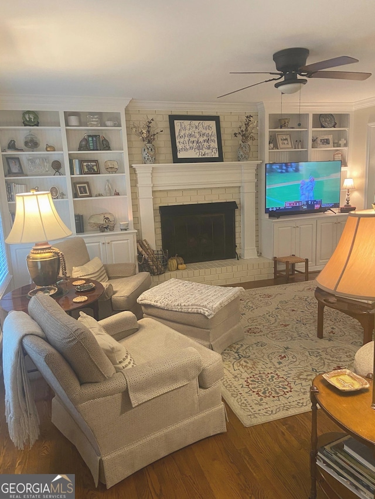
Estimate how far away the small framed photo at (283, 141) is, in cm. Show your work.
Endpoints: (276, 141), (291, 141)
True span ≈ 23.4 cm
Span in pixels = 291 - 276 = 15 px
Focal length ≈ 370 px
Distance = focal length × true span / span in pixels = 370 × 23.4 / 15 = 577.2 cm
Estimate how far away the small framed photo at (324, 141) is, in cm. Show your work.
Endpoints: (317, 141), (333, 141)
True span ≈ 25.0 cm
Span in pixels = 333 - 317 = 16 px
Distance = focal length × true span / span in pixels = 370 × 25.0 / 16 = 578.1 cm
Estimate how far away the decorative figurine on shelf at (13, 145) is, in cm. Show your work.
Endpoints: (4, 149), (23, 149)
True span ≈ 21.7 cm
Span in pixels = 23 - 4 = 19 px
Distance = focal length × true span / span in pixels = 370 × 21.7 / 19 = 422.6 cm
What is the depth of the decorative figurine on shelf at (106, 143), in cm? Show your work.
Endpoints: (103, 135), (104, 150)
True span ≈ 19.3 cm
Span in pixels = √((104 - 103)² + (150 - 135)²) = 15 px
Distance = focal length × true span / span in pixels = 370 × 19.3 / 15 = 476.1 cm
